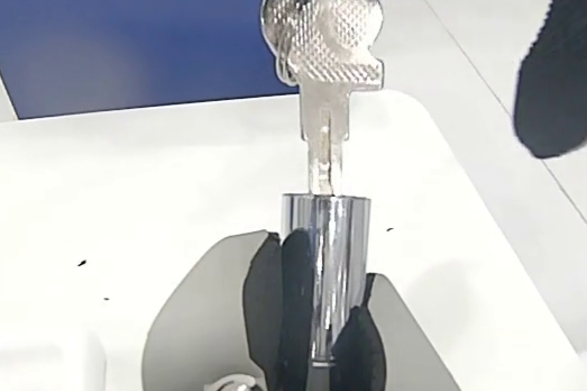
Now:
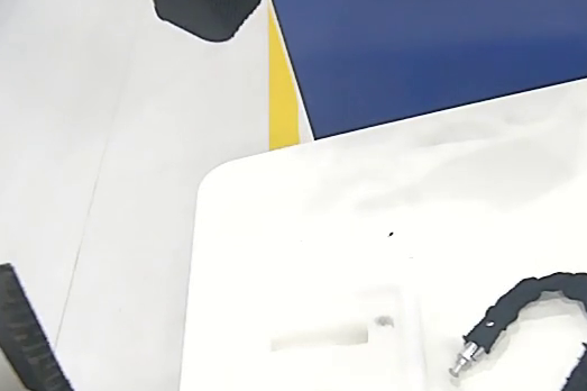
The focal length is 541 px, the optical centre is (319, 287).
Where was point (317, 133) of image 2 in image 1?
[18, 114]
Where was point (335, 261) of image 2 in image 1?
out of view
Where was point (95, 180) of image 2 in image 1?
out of view
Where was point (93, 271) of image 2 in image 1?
out of view
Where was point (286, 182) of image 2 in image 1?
out of view
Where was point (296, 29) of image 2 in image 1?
out of view
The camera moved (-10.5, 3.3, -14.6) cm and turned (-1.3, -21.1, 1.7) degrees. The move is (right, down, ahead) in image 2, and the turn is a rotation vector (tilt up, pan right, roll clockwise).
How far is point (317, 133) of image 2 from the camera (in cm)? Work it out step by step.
In image 1: (18, 114)
Lens distortion: too large to triangulate
Estimated depth ≈ 81.9 cm
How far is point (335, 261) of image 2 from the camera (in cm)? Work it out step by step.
In image 1: out of view, so can't triangulate
Estimated depth ≈ 60.7 cm
